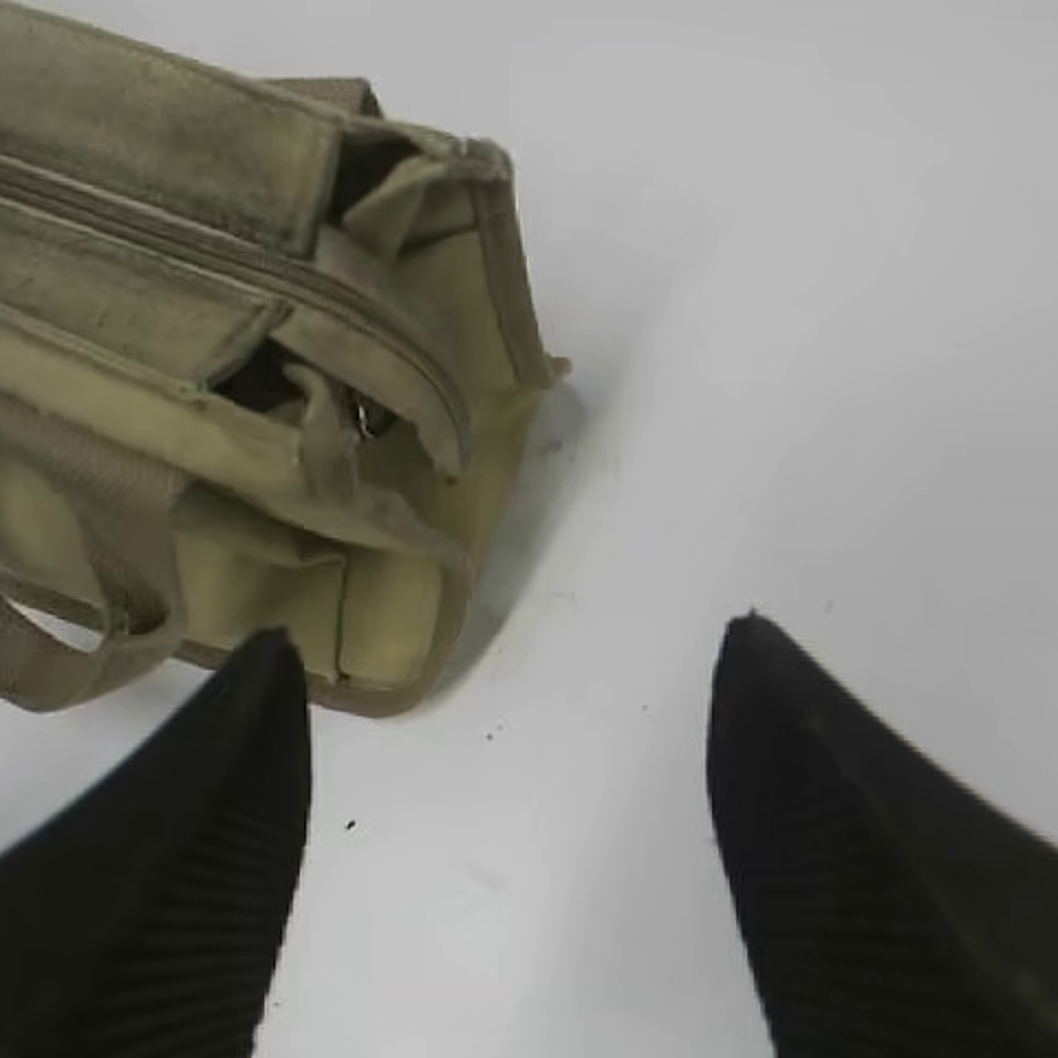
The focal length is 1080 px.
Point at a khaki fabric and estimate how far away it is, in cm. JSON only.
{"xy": [179, 364], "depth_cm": 23.9}
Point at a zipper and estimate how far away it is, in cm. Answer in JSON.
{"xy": [122, 219], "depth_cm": 25.7}
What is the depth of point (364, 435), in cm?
28.0
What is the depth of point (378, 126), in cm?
24.2
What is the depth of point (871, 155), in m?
0.461
